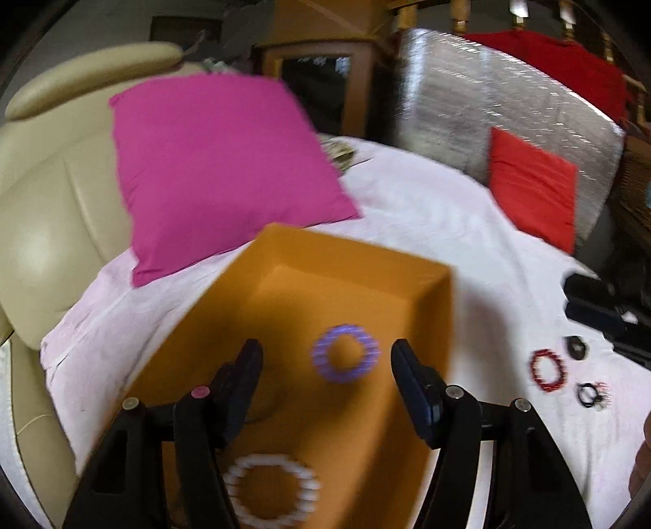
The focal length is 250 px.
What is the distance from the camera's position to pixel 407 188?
503mm

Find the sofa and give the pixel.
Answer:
(44, 191)

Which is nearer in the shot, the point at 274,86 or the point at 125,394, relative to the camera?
the point at 125,394

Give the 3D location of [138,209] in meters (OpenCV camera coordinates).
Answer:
(-0.240, -0.091, 0.249)

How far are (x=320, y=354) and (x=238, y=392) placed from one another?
0.130 metres

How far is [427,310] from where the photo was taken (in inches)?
9.43

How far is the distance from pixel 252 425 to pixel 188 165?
308mm

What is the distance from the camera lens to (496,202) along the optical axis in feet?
2.057

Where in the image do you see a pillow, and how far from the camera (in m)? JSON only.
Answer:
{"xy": [215, 162], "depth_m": 0.289}

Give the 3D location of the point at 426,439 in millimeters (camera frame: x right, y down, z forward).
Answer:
(35, 55, 68)

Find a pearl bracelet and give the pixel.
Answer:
(271, 490)

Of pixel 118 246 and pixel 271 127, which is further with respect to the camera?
pixel 271 127

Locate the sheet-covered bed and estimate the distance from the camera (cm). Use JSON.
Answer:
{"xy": [427, 211], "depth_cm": 48.5}

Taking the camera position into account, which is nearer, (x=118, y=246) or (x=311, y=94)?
(x=118, y=246)

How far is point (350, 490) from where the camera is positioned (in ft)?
0.422

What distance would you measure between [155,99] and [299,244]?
343mm

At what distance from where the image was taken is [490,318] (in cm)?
26.4

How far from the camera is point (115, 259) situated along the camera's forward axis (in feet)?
0.925

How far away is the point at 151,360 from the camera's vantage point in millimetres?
144

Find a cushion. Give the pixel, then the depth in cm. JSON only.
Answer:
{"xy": [533, 199], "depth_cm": 57.7}

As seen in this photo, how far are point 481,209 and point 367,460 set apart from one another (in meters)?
0.534

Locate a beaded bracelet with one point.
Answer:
(346, 359)

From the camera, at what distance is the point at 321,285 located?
280 mm
